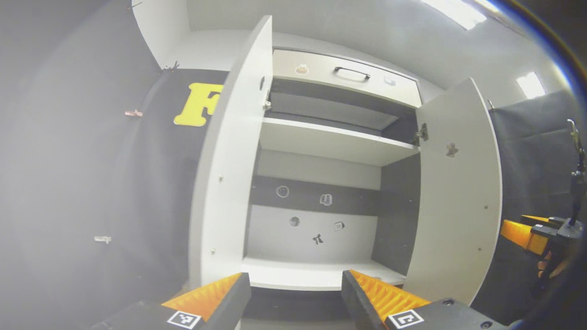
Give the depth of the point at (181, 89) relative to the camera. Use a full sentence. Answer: The range from the camera to the point at (181, 89) is 95.4 centimetres.
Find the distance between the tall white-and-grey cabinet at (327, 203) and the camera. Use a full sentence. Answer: The distance between the lens and the tall white-and-grey cabinet at (327, 203) is 71.3 centimetres.
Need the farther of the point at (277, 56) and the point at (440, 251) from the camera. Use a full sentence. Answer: Checking the point at (277, 56) against the point at (440, 251), the farther from the camera turns out to be the point at (277, 56).
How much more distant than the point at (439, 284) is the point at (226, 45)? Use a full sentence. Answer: Along the viewing axis, the point at (226, 45) lies beyond the point at (439, 284) by 93.4 centimetres.
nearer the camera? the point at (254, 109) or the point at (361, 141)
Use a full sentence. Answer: Of the two, the point at (254, 109) and the point at (361, 141), the one nearest the camera is the point at (254, 109).
